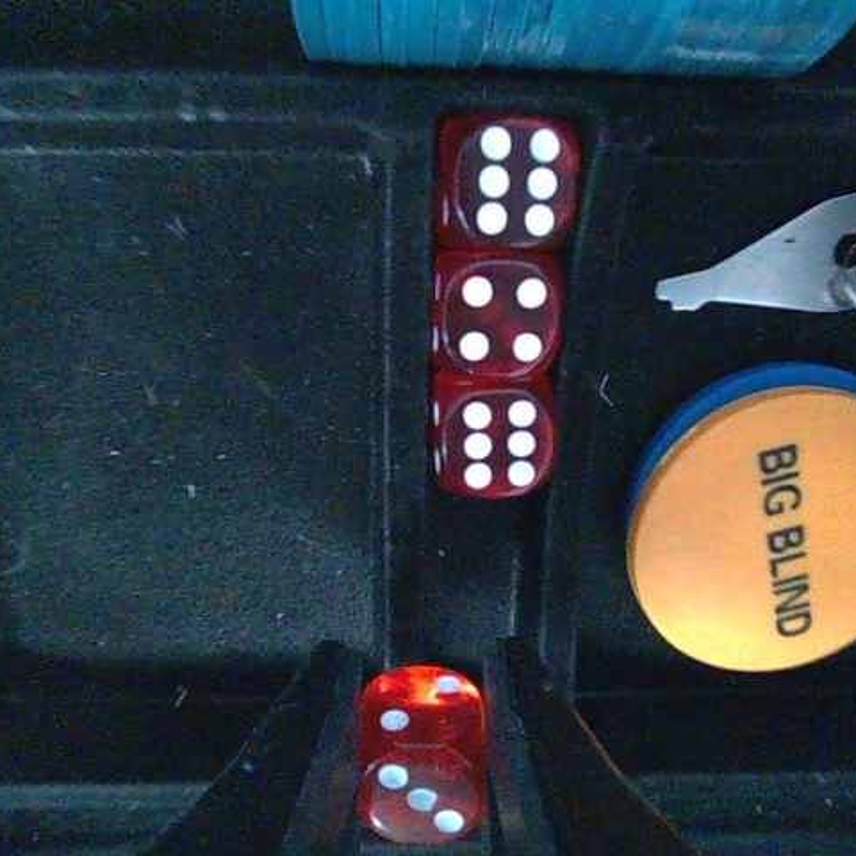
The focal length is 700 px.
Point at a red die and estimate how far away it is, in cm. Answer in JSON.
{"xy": [507, 168], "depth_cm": 8.3}
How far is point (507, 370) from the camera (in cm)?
9.1
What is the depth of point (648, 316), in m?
0.105
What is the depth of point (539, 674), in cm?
7.8
